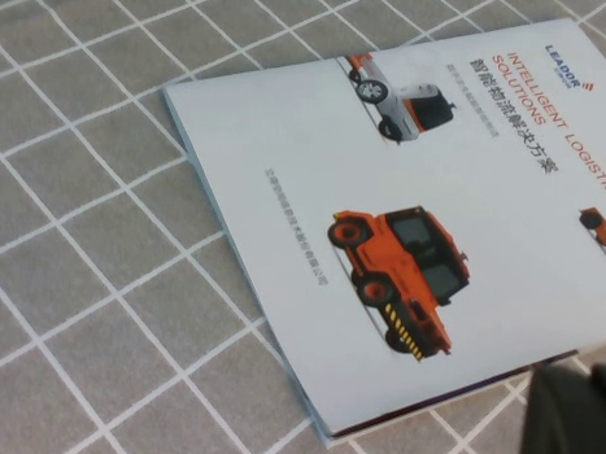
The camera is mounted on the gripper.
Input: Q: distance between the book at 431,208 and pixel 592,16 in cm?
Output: A straight line from the book at 431,208 to pixel 592,16 would be 24.3 centimeters long.
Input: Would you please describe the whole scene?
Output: A white printed booklet lies at an angle on a grey tiled surface with pale lines between the tiles. Its cover shows orange vehicles along with Chinese and English text about intelligent logistics. A dark, blurry object is partly visible in the lower right corner.
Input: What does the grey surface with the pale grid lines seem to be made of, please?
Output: Tiles with light grout lines.
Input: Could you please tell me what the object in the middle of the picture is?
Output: It is a white brochure or booklet with pictures of vehicles on its cover.
